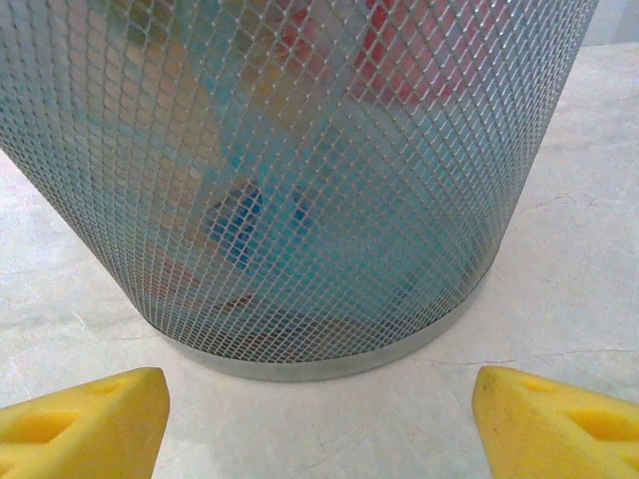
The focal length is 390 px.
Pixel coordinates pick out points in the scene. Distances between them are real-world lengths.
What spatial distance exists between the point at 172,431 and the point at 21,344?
4.10 inches

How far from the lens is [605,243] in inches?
7.95

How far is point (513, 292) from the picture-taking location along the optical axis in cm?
18.7

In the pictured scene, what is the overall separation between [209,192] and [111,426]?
52 mm

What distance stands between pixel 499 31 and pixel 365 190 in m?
0.04

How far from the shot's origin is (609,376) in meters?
0.15

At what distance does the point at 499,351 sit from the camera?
166 millimetres

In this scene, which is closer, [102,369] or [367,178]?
[367,178]

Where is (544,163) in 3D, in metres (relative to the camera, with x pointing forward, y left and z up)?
(0.257, -0.152, 0.051)

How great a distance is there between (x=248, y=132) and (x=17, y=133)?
61mm

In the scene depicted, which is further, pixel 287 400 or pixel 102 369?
pixel 102 369

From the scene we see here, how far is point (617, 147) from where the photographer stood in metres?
0.26

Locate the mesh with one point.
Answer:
(300,200)

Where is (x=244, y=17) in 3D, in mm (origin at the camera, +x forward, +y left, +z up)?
(66, 12, 38)

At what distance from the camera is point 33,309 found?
216 millimetres

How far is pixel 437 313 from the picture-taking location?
0.16 metres

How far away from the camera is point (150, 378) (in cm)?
8.5

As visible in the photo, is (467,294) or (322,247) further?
(467,294)
